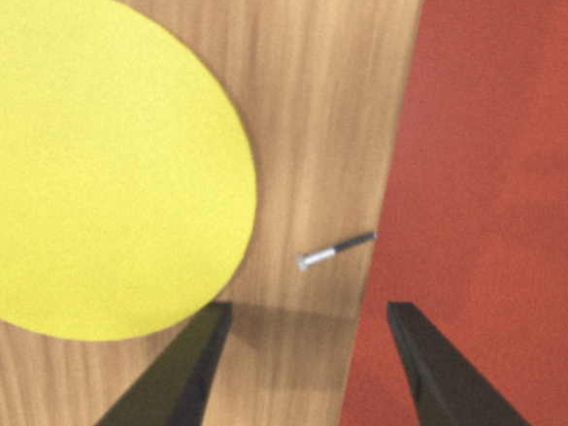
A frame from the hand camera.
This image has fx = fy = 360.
Please tell me the depth of the bolt at <332, 250> as seen from the camera. Report lengths in cm. 11.5 cm
Please tell me the depth of the coaster at <89, 165> as seen from the camera. Report lengths in cm. 10.4 cm
Please tell me the depth of the point at <474, 115> as seen from the camera. Report lengths in cm. 73.8 cm
Please tell me the depth of the point at <526, 416> as seen from the camera. Report lengths in cm. 102.7 cm
